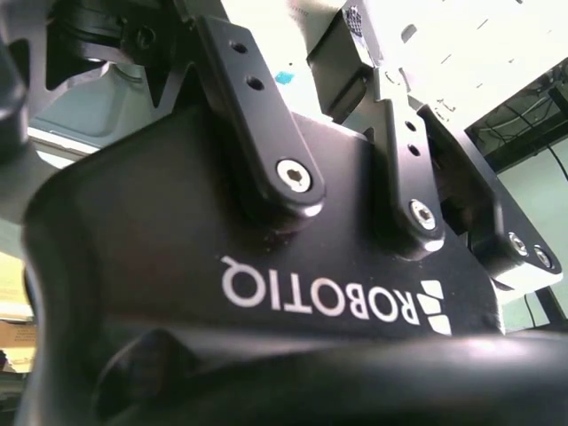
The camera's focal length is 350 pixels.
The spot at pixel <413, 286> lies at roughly 3 inches from the camera.
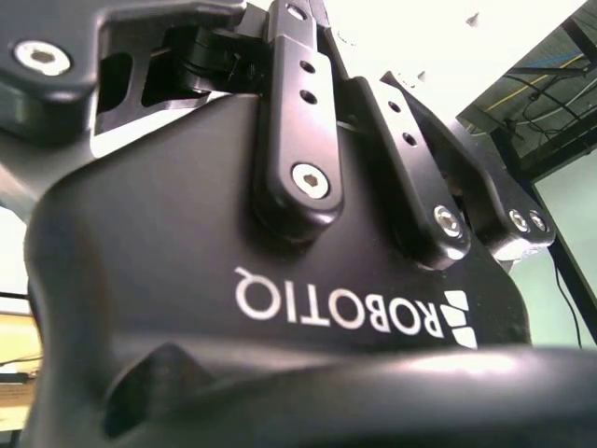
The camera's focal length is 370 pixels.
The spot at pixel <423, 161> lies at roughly 4 inches from the camera.
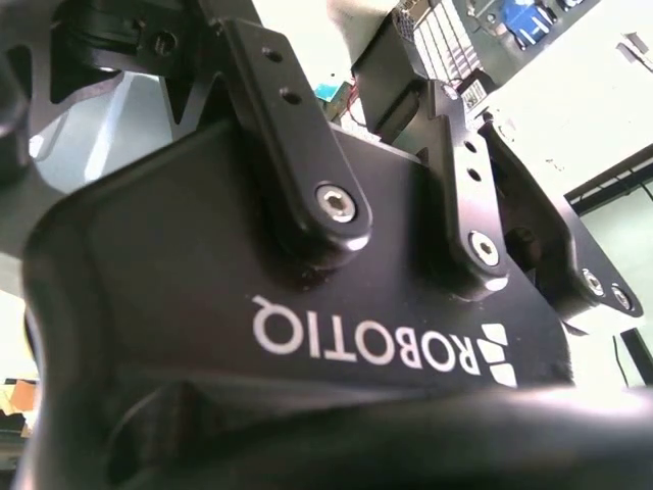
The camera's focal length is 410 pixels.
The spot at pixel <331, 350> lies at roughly 3 inches from the camera.
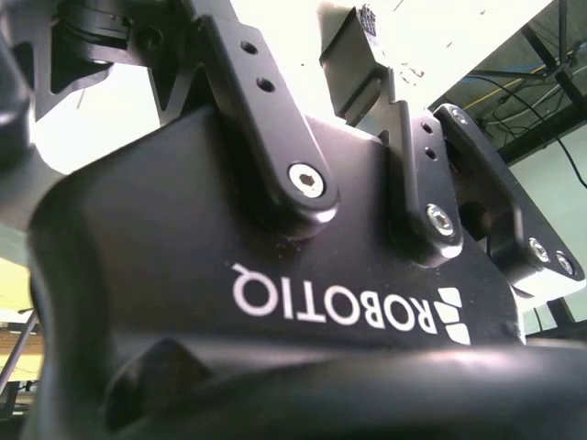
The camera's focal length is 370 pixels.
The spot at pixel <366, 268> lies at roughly 3 inches from the camera.
